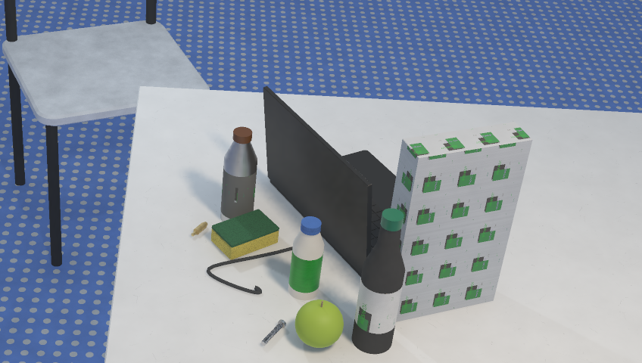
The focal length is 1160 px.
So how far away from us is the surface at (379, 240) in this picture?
The depth of the surface at (379, 240) is 5.2 feet.

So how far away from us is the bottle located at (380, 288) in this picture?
The depth of the bottle located at (380, 288) is 5.3 feet.

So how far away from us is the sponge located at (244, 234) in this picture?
The depth of the sponge located at (244, 234) is 6.0 feet.

